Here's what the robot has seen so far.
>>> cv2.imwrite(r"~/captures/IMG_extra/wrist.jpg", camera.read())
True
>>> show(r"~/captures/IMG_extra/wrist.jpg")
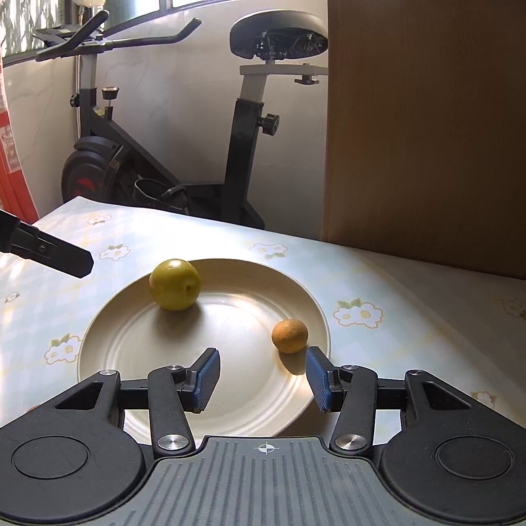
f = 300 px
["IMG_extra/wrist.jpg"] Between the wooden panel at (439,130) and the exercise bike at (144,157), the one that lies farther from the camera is the exercise bike.
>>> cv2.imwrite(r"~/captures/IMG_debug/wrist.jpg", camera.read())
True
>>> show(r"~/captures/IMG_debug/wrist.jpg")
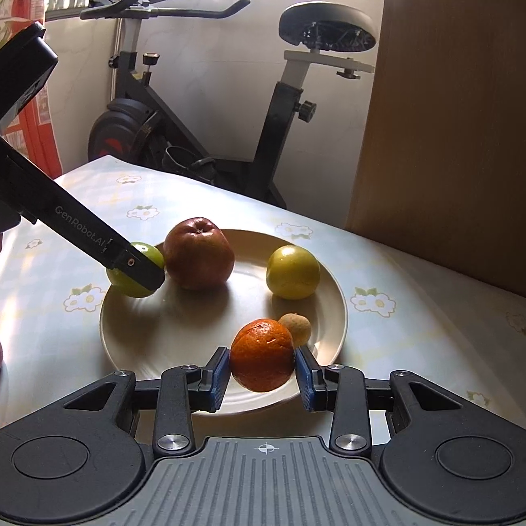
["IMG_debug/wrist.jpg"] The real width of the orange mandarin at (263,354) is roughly 3 cm.
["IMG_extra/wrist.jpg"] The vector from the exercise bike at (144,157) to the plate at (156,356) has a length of 75 cm.
